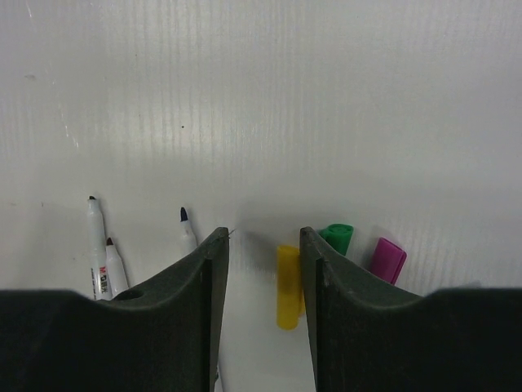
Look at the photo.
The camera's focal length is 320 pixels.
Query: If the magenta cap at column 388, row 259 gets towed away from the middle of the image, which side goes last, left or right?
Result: left
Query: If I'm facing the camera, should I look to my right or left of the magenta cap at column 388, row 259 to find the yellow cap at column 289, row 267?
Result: right
